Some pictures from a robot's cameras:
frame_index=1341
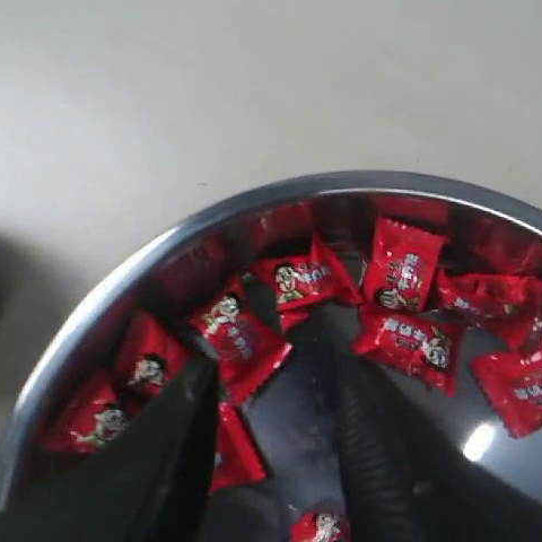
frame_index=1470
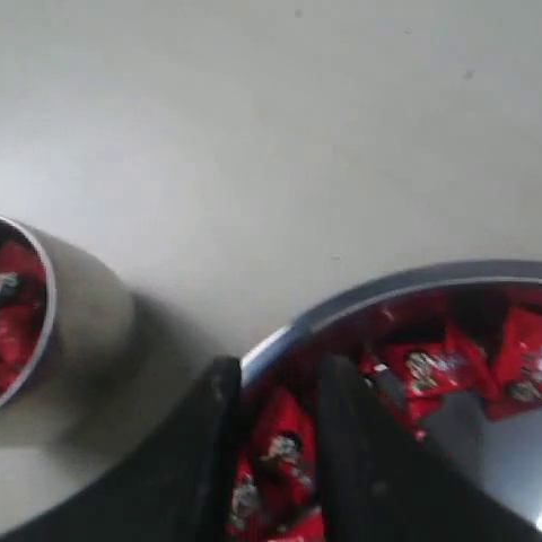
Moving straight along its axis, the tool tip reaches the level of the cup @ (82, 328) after 6cm.
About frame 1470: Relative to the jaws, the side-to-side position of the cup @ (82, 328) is 6cm to the left.
